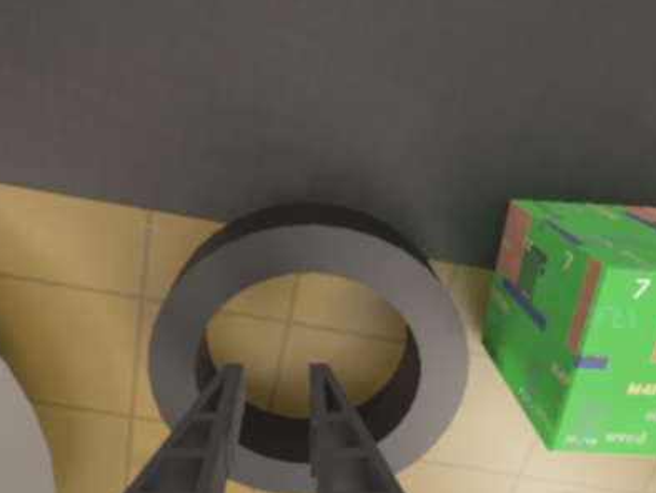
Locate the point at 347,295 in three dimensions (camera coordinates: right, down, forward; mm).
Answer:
(7, 18, 185)

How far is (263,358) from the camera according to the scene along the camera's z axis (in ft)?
0.633

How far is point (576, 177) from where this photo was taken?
0.569 feet

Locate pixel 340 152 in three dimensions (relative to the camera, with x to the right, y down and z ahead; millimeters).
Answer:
(4, -31, 165)

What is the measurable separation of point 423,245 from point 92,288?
0.122 metres

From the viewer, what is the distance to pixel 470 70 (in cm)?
15.8

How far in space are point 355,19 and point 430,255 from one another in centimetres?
8.3

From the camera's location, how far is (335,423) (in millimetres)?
141

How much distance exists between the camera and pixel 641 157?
0.172 m

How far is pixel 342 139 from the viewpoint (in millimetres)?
164

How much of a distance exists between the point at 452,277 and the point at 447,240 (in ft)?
0.047

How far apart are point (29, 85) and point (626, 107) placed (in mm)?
191

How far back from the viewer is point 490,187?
0.173 m

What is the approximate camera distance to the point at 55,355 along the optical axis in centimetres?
18.8
